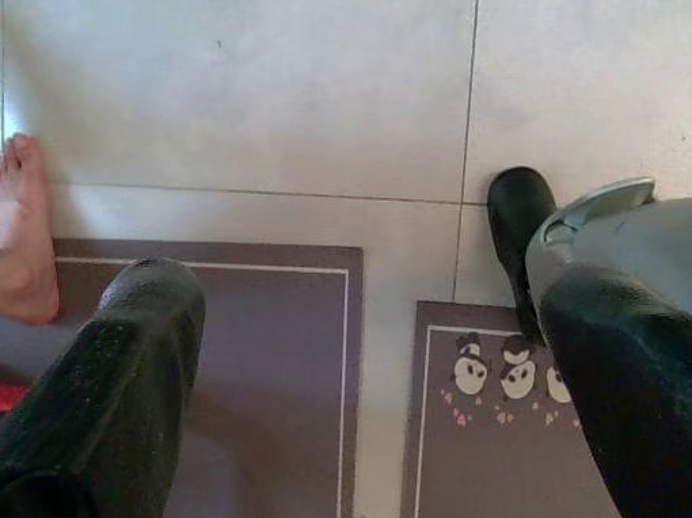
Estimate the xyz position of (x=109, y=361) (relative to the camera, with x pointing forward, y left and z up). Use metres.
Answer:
(0.066, 0.028, -0.012)

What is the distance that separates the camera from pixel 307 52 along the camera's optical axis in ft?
2.017

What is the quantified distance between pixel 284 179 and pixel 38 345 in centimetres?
37.7

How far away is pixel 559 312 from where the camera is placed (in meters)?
0.093

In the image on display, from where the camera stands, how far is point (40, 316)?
2.134 feet

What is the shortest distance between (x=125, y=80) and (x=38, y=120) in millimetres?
123

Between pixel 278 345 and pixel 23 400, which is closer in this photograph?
pixel 23 400

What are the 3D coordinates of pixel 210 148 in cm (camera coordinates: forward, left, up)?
(64.1, 15.6, 12.8)

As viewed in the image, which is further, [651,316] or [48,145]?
[48,145]

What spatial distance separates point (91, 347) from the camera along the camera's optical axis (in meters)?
0.068

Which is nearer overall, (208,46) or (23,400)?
(23,400)

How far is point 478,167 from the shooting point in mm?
609

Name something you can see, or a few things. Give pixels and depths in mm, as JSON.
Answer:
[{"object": "grey mat", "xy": [270, 391], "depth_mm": 664}]

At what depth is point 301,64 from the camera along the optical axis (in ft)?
2.024

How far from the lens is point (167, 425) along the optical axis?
7.4 centimetres

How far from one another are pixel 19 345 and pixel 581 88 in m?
0.727

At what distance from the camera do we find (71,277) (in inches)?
26.65

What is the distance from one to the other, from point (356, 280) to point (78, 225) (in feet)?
1.135
